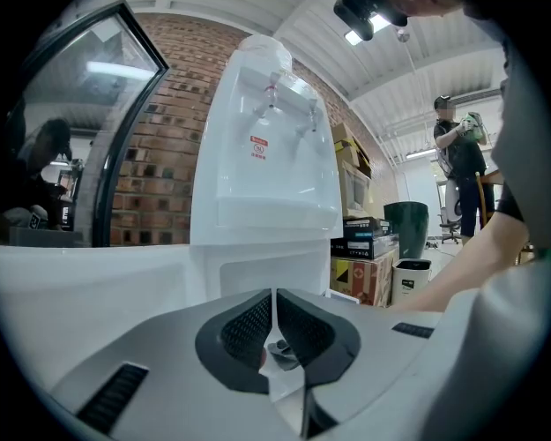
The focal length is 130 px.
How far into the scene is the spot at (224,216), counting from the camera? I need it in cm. 13.9 cm.
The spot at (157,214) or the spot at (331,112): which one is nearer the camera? The spot at (157,214).
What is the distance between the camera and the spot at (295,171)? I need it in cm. 23.5 cm.
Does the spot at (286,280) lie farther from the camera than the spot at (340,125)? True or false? False.
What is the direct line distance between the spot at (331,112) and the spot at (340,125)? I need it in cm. 113.8 cm.
